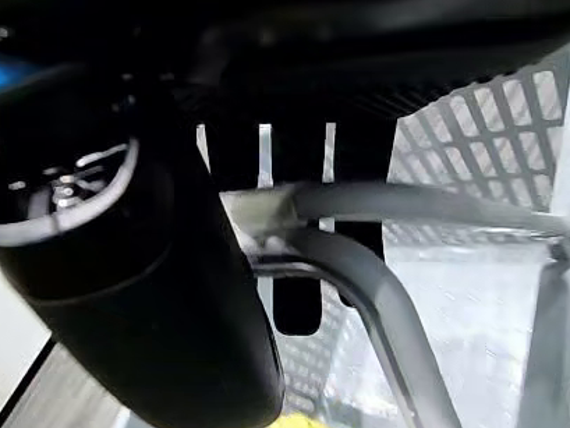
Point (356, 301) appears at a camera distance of 115 mm.
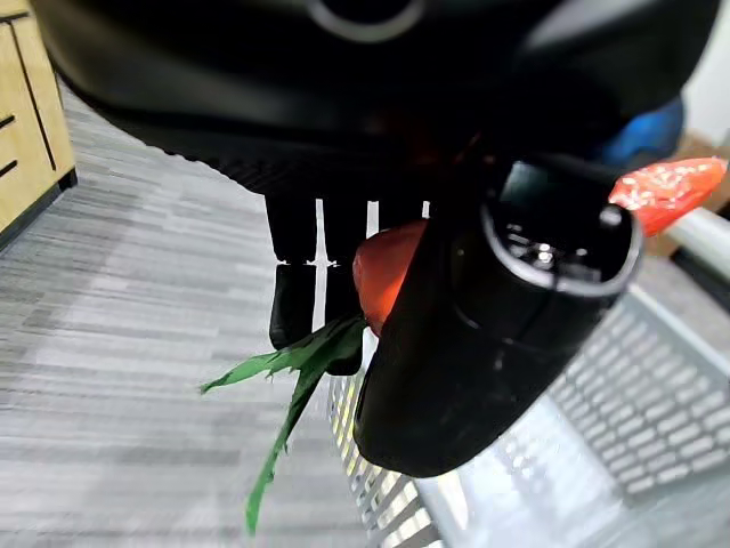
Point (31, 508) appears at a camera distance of 523 mm.
